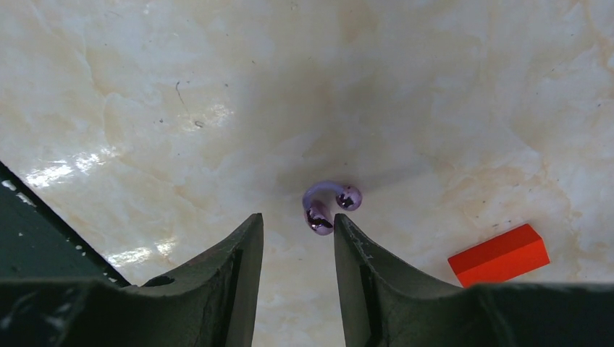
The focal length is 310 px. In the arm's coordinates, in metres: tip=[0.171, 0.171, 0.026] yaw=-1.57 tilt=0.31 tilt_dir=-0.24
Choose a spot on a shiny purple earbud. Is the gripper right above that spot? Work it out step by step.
Shiny purple earbud: at (348, 198)
Going straight down, the gripper lands at: (297, 199)
Gap right in the image ≈ 0.026 m
Gap up in the image ≈ 0.002 m
Image right, in the arm's axes = (cos(yaw), sin(yaw)) = (cos(-1.57), sin(-1.57)) = (0.001, -1.000)
Image up, in the arm's axes = (-sin(yaw), cos(yaw)) = (1.000, 0.001)
Move = gap right · image right + gap up · image up = 0.026 · (0.001, -1.000) + 0.002 · (1.000, 0.001) = (0.002, -0.026) m
New position = tip + move = (0.171, 0.171) + (0.002, -0.026) = (0.173, 0.145) m
Length of the move = √(0.002² + (-0.026)²) = 0.026 m
Lined up (within 0.02 m)? 0.026 ≥ 0.02, so no
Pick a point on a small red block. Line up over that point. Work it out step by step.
Small red block: at (512, 253)
Going straight down, the gripper lands at: (297, 199)
Gap right in the image ≈ 0.121 m
Gap up in the image ≈ -0.033 m
Image right, in the arm's axes = (cos(yaw), sin(yaw)) = (cos(-1.57), sin(-1.57)) = (0.001, -1.000)
Image up, in the arm's axes = (-sin(yaw), cos(yaw)) = (1.000, 0.001)
Move = gap right · image right + gap up · image up = 0.121 · (0.001, -1.000) + (-0.033) · (1.000, 0.001) = (-0.033, -0.121) m
New position = tip + move = (0.171, 0.171) + (-0.033, -0.121) = (0.138, 0.050) m
Length of the move = √((-0.033)² + (-0.121)²) = 0.125 m
Lined up to begin with (within 0.02 m)? 0.125 ≥ 0.02, so no
